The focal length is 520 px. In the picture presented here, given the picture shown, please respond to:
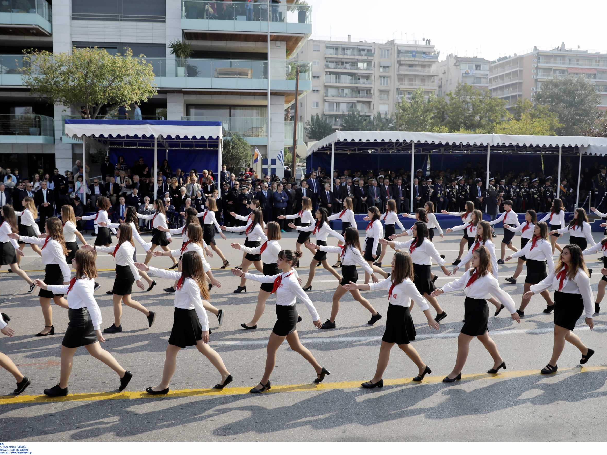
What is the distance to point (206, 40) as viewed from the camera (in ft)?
101

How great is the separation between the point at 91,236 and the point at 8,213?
26.9 ft

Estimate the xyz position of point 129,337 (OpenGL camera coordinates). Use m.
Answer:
(-2.40, -1.52, -7.19)

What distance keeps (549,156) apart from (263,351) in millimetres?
22984

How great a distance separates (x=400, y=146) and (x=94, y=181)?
40.7 feet

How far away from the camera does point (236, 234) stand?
18159mm

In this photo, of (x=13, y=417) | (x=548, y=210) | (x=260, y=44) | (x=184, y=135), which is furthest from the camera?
(x=260, y=44)

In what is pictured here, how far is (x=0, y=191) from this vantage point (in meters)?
17.3

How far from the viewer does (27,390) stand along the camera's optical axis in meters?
5.42

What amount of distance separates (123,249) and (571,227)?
8.21m

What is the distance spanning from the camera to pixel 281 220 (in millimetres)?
18788

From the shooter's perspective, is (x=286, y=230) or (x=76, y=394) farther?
(x=286, y=230)

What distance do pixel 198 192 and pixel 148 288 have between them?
8.46m

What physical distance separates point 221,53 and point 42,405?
29.6 m

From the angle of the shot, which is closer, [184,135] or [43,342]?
[43,342]

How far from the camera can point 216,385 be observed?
5590 mm

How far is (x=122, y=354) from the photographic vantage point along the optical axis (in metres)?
6.53

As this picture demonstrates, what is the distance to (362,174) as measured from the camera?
24475 millimetres

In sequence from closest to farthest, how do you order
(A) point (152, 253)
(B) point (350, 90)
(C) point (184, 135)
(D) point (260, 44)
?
(A) point (152, 253) < (C) point (184, 135) < (D) point (260, 44) < (B) point (350, 90)

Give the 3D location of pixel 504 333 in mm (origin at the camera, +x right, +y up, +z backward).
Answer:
(2876, -1524, -7545)

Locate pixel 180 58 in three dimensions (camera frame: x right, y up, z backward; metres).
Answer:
(-6.71, 9.20, -28.35)

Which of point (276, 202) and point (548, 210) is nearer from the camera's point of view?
point (276, 202)

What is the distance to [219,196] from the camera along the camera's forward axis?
61.6 ft
